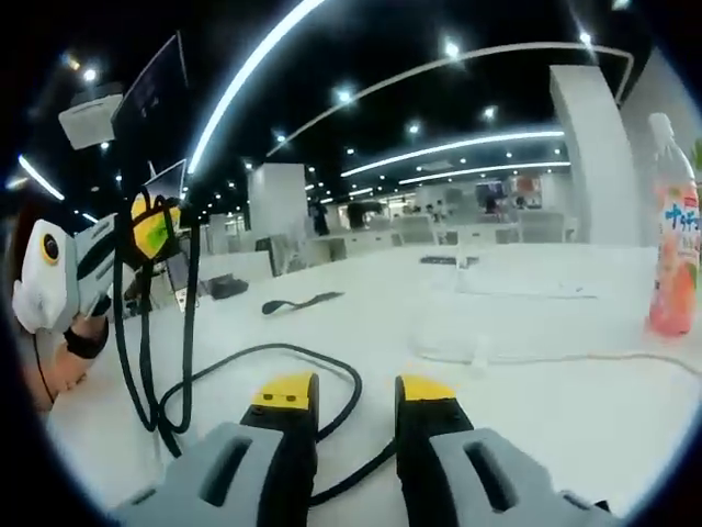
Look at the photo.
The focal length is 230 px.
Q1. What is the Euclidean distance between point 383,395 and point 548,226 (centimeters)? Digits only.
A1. 206.9

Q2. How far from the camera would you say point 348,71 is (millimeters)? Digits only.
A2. 2218

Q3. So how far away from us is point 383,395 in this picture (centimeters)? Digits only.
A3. 13.8

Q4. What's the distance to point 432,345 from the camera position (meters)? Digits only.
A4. 0.194

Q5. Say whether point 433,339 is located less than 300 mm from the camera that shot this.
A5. yes

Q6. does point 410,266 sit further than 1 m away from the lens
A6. no

